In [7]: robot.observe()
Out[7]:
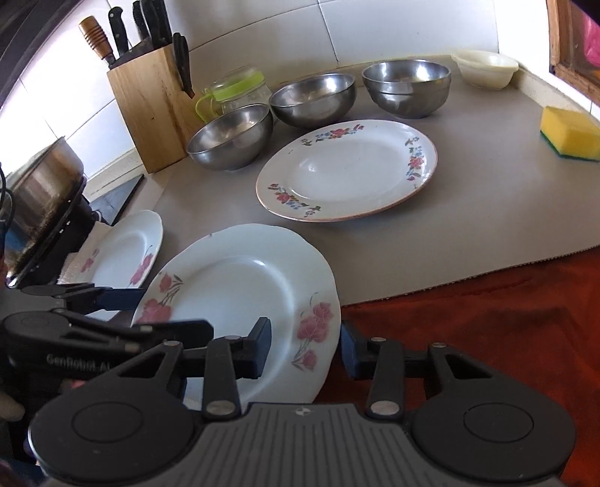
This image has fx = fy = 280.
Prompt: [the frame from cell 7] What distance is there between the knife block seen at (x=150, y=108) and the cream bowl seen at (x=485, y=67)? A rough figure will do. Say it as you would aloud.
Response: Fifty-two centimetres

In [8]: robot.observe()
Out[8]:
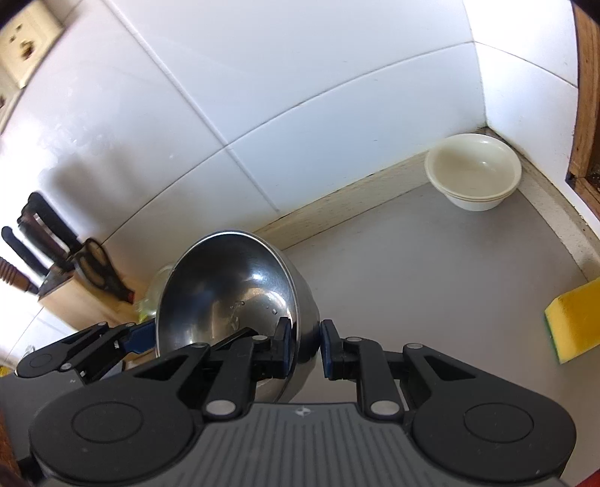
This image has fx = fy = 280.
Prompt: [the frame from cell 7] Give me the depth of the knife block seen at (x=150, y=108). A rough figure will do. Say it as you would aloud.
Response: Thirty-five centimetres

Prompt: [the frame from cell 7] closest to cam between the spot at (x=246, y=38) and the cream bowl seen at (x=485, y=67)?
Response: The cream bowl seen at (x=485, y=67)

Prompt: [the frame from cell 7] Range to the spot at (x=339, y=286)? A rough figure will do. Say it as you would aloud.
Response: Eighteen centimetres

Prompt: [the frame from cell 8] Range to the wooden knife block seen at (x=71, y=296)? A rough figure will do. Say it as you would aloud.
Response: Twenty-seven centimetres

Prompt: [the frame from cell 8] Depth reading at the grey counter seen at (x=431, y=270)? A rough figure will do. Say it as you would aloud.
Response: Twenty-seven centimetres

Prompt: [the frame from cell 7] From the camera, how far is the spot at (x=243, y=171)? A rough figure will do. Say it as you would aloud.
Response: Thirty-three centimetres

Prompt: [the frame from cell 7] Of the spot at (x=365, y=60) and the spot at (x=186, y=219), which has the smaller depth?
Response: The spot at (x=186, y=219)

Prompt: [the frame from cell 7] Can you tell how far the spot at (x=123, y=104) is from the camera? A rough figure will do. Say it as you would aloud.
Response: Thirty-three centimetres

